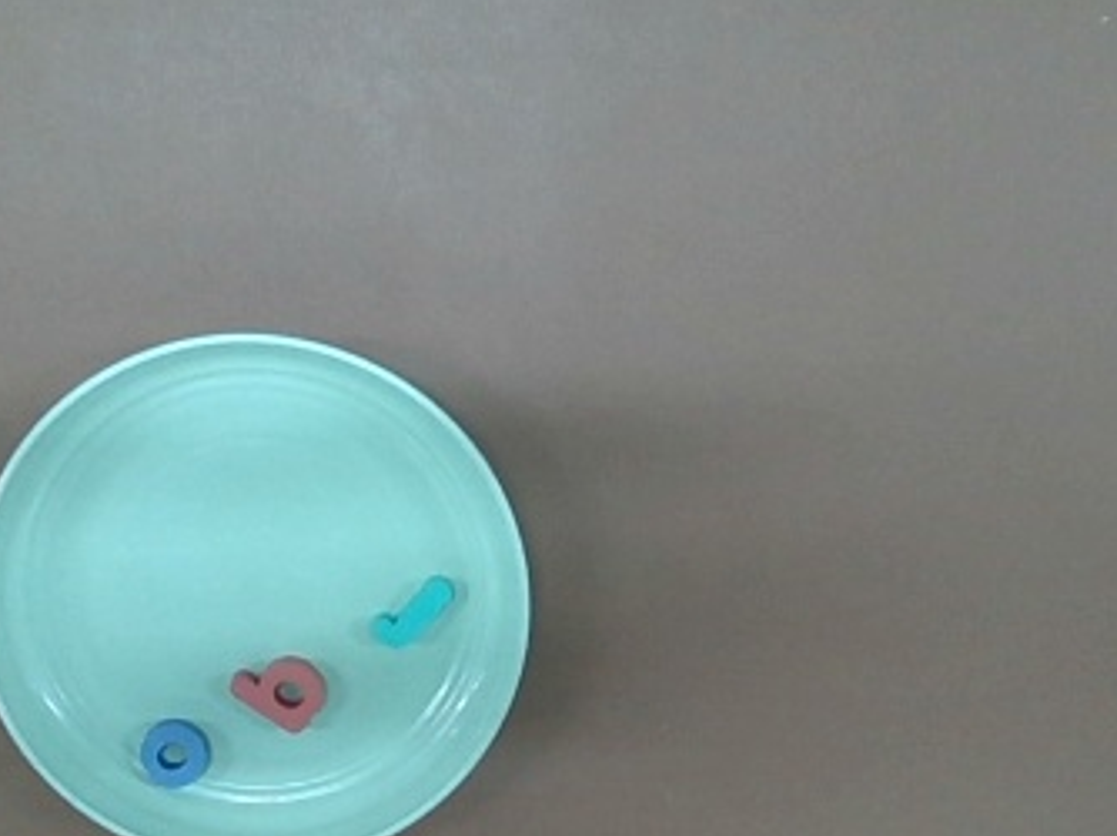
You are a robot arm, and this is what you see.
Q1. For a two-finger grasp, how wide is the green plate? Give it in centimetres.
A1. 19.6 cm

Q2. What's the distance to the green plate from the camera position? Give it in centimetres.
A2. 47.2 cm

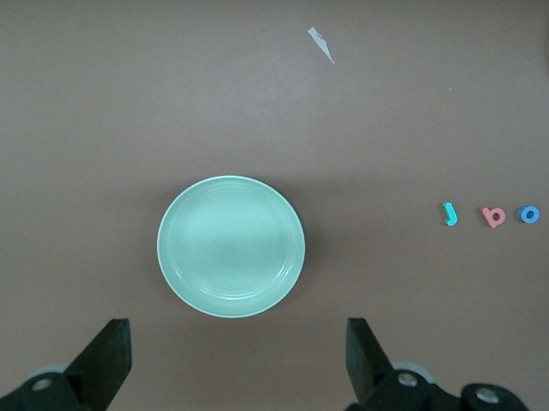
Q3. What's the distance to the pink letter from the camera position? Give it in centimetres.
A3. 50.8 cm

